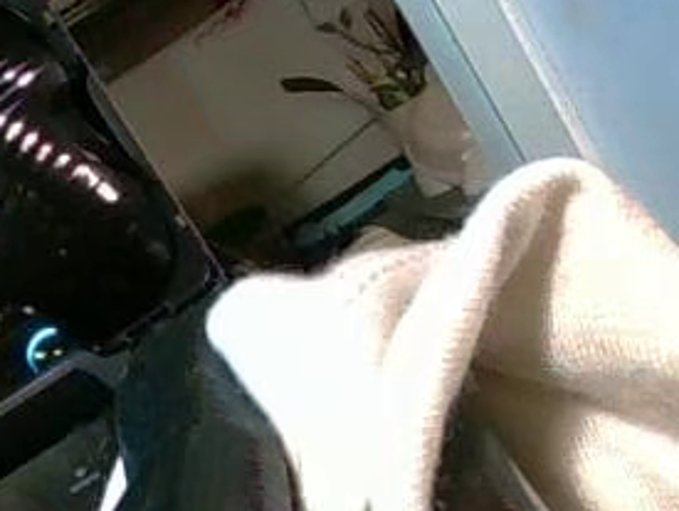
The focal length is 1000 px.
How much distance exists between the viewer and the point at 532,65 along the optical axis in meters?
0.342

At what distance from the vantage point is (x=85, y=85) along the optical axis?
0.746m

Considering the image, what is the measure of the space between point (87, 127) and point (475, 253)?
2.279 feet

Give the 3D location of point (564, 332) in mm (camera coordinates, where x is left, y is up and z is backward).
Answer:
(-18, -6, -84)

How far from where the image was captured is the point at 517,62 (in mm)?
342

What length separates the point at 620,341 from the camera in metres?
0.085

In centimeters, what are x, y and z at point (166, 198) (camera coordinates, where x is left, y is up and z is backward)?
(13.3, 4.3, -76.2)

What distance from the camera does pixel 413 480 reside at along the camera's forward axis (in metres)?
0.066

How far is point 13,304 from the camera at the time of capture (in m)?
0.693

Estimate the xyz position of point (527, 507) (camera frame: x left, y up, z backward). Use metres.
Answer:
(-0.012, -0.016, -0.066)

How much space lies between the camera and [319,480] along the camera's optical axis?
0.069 metres

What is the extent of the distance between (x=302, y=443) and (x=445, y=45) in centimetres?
28.8

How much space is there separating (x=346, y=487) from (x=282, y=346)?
0.051 feet

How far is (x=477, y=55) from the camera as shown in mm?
341

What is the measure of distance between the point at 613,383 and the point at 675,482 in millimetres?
13

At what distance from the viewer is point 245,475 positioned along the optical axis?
0.216 feet
